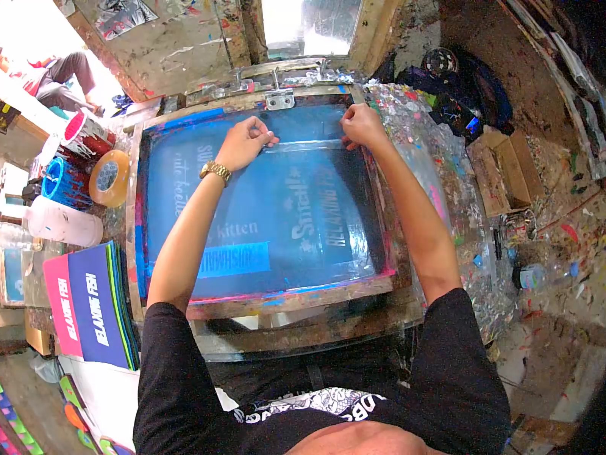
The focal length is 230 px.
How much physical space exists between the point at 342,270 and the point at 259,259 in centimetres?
16.1

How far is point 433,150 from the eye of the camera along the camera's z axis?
50.0 centimetres

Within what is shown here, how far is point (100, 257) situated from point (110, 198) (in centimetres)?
13.8

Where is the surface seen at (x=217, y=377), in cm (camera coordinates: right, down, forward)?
(-18.4, 34.2, 42.2)

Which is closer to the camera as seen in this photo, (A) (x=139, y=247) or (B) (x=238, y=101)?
(A) (x=139, y=247)

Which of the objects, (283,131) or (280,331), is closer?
(280,331)

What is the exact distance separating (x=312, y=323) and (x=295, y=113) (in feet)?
1.466

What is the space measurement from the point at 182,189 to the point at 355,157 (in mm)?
381

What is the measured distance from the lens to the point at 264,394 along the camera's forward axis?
40.6cm

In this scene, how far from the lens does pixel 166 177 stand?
449mm

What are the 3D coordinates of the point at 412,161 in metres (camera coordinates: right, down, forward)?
(0.262, -0.154, 0.493)

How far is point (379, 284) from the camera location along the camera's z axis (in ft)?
1.305

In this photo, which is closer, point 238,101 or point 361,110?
point 361,110

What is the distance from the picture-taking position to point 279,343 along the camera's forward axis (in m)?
0.417

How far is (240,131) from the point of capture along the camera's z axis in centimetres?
37.8

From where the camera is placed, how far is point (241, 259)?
1.420 feet

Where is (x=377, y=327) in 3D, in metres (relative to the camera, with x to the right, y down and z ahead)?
(0.155, 0.203, 0.427)

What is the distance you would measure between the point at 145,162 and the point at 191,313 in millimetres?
364

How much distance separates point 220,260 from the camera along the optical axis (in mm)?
428

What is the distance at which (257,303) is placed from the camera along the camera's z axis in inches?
15.16

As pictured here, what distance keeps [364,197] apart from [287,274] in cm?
22.1
